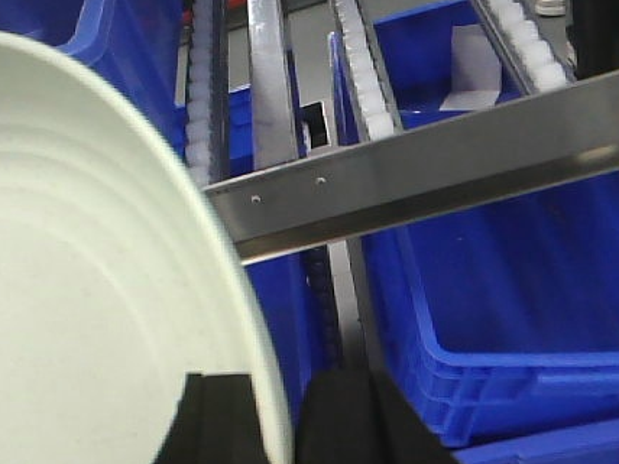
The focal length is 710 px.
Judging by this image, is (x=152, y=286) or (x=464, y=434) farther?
(x=464, y=434)

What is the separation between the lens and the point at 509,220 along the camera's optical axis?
1.20 metres

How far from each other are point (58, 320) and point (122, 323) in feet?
0.06

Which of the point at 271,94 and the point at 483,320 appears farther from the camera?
the point at 483,320

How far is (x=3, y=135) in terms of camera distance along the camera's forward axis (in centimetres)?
16.0

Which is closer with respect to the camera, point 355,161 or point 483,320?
point 355,161

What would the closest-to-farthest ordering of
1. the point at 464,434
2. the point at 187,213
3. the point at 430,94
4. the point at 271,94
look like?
the point at 187,213
the point at 271,94
the point at 464,434
the point at 430,94

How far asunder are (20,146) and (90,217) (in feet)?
0.08

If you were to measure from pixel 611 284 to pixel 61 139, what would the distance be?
991 millimetres

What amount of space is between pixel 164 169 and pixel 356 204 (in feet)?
1.39

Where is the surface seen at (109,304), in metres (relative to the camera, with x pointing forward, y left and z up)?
(0.156, 0.044, -0.016)

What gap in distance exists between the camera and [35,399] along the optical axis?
0.16 meters

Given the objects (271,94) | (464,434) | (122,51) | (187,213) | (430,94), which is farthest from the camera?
(430,94)

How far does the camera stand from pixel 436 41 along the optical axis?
1529 millimetres

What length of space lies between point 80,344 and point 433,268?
1.04 meters

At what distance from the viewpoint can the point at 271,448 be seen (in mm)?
96

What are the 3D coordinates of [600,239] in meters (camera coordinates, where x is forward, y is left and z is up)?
(1.034, -0.413, -0.010)

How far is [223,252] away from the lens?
11.2 cm

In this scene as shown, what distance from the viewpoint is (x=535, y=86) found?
21.36 inches

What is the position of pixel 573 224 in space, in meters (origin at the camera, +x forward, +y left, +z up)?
(1.096, -0.397, 0.011)

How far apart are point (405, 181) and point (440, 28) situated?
106.9cm

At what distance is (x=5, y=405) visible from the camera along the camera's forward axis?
0.17m

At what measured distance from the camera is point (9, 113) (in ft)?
0.51
